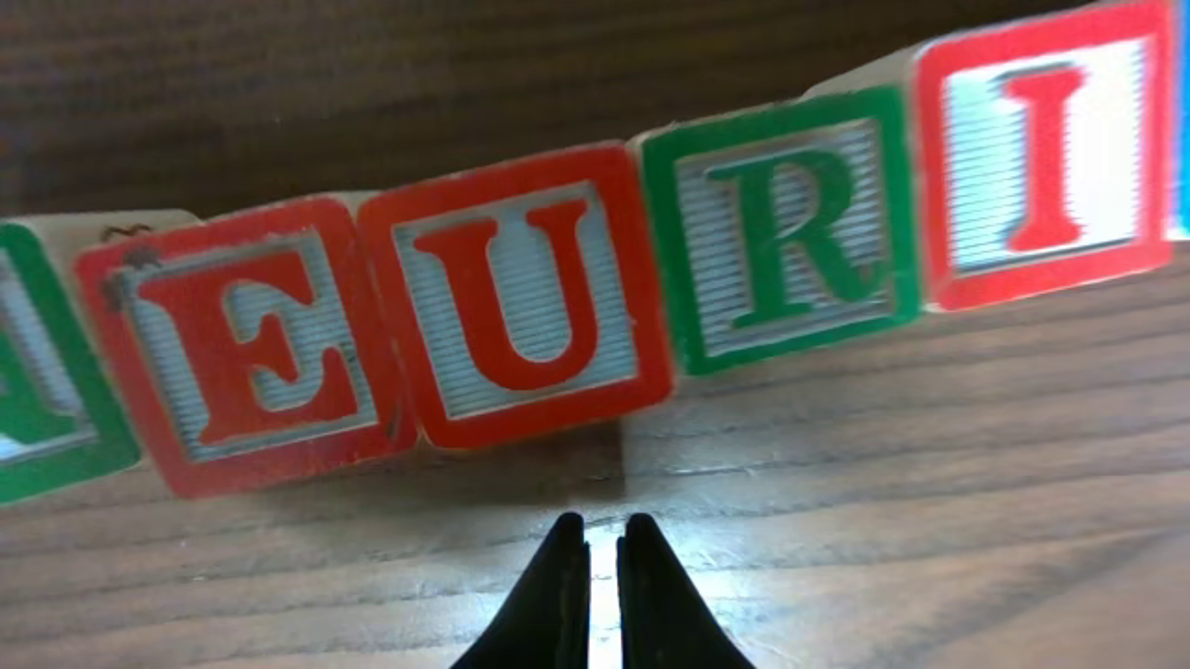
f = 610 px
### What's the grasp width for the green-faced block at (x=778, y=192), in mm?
My estimate is 29 mm.

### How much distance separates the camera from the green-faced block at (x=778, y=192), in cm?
Estimated at 6.7 cm.

